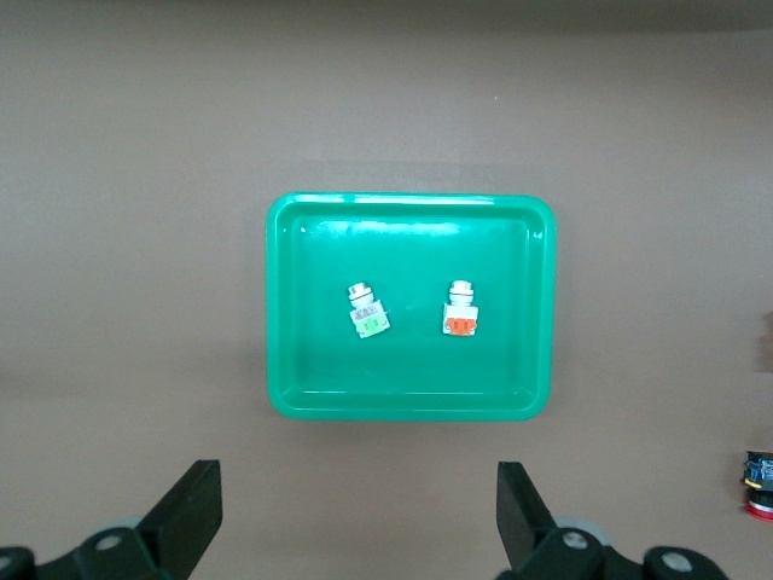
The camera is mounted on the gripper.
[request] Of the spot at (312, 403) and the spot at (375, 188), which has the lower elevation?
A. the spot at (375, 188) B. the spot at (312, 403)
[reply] A.
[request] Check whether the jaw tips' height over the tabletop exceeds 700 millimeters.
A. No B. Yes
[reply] A.
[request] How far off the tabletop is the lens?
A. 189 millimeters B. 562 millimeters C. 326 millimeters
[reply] B.
